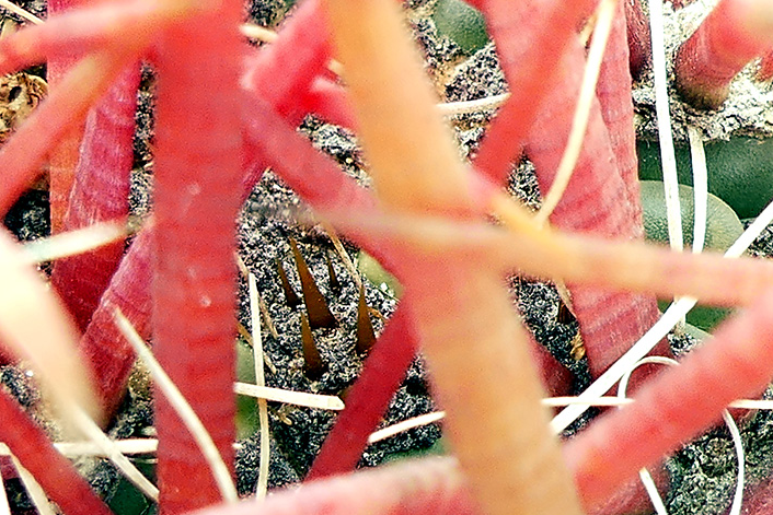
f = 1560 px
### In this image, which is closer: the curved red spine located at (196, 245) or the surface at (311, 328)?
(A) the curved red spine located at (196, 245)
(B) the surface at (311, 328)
A

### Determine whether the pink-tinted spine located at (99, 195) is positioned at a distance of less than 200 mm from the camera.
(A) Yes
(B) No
A

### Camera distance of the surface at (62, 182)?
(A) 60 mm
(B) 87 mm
B

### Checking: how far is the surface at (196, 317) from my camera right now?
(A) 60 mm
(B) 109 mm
A

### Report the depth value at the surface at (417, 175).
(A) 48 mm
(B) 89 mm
A

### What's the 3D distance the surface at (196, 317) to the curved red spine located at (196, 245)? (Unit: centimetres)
0.3 cm.

